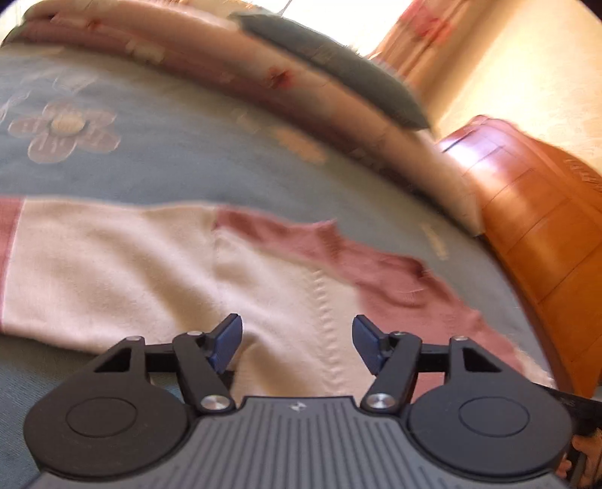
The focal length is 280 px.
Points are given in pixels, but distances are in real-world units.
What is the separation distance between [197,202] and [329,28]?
7.614ft

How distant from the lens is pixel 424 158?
2.579 ft

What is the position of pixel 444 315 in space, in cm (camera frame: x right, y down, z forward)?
(22.0, 9.2, 37.5)

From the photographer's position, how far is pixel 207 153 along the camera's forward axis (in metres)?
0.354

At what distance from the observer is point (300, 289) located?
0.848ft

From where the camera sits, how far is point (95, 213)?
0.596ft

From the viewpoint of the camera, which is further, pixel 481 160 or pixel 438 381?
pixel 481 160

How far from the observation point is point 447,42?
1.602 meters

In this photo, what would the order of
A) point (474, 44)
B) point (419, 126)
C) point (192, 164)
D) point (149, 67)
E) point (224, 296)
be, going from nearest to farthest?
point (224, 296) < point (192, 164) < point (149, 67) < point (419, 126) < point (474, 44)

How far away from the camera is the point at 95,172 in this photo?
22.0 cm

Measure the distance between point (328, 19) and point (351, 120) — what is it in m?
1.824

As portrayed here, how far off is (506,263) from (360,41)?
2.001 metres

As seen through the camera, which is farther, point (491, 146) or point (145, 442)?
point (491, 146)

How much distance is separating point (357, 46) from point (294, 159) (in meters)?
2.043

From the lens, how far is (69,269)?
0.463 feet

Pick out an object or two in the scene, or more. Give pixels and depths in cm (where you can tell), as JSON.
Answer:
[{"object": "wooden headboard", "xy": [546, 233]}, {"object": "sweater", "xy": [151, 271], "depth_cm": 17.4}]

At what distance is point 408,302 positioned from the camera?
0.343 m

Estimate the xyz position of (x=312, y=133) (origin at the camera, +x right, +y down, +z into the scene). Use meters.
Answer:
(0.038, -0.329, 0.713)
